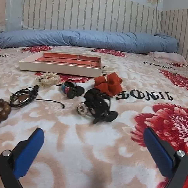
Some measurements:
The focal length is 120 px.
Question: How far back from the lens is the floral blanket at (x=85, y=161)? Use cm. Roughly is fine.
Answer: Roughly 14 centimeters.

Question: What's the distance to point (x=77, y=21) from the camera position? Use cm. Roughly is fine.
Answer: Close to 124 centimeters.

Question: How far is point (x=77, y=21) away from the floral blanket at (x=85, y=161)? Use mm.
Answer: It comes to 1466 millimeters.

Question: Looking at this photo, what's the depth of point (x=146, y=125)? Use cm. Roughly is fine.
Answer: It's roughly 21 centimeters from the lens.

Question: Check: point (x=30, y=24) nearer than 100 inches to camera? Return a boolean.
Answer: true

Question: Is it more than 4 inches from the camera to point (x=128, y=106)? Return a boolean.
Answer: true

